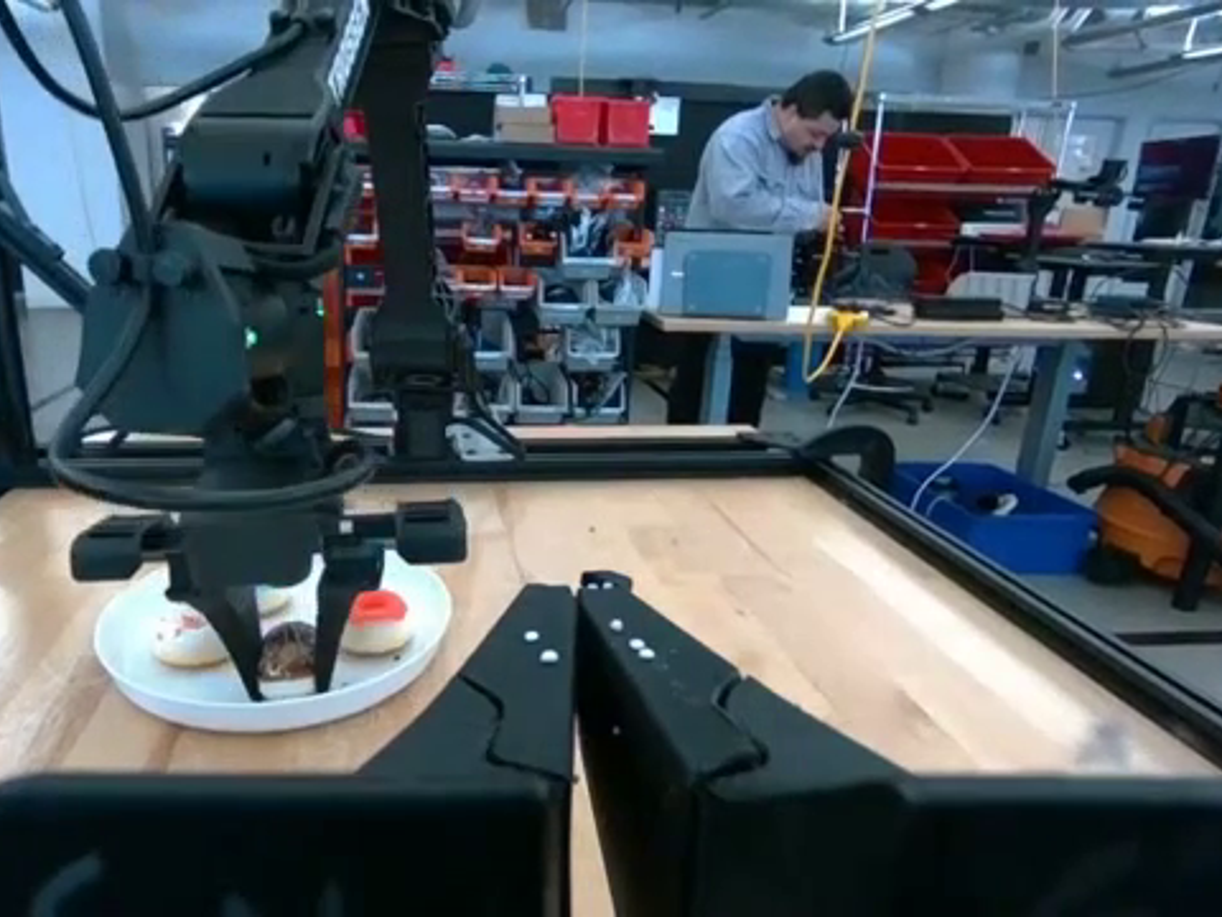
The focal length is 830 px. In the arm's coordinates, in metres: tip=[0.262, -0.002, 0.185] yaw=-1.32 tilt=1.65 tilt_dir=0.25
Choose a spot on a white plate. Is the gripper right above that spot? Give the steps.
White plate: at (156, 676)
Where the gripper would land: below the image
Offset right in the image ≈ -0.178 m
Offset up in the image ≈ 0.267 m
Image right, in the arm's axes = (cos(yaw), sin(yaw)) = (cos(-1.32), sin(-1.32)) = (0.248, -0.969)
Image up, in the arm's axes = (-sin(yaw), cos(yaw)) = (0.969, 0.248)
Move = offset right · image right + offset up · image up = -0.178 · (0.248, -0.969) + 0.267 · (0.969, 0.248) = (0.215, 0.239) m
New position = tip + move = (0.262, -0.002) + (0.215, 0.239) = (0.477, 0.237) m
Length of the move = √(0.215² + 0.239²) = 0.321 m
Lined up (within 0.02 m)? 0.321 ≥ 0.02, so no
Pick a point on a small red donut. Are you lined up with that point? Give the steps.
Small red donut: at (380, 612)
Where the gripper would land: below the image
Offset right in the image ≈ -0.070 m
Offset up in the image ≈ 0.314 m
Image right, in the arm's axes = (cos(yaw), sin(yaw)) = (cos(-1.32), sin(-1.32)) = (0.248, -0.969)
Image up, in the arm's axes = (-sin(yaw), cos(yaw)) = (0.969, 0.248)
Move = offset right · image right + offset up · image up = -0.070 · (0.248, -0.969) + 0.314 · (0.969, 0.248) = (0.287, 0.146) m
New position = tip + move = (0.262, -0.002) + (0.287, 0.146) = (0.549, 0.144) m
Length of the move = √(0.287² + 0.146²) = 0.322 m
Lined up (within 0.02 m)? 0.322 ≥ 0.02, so no
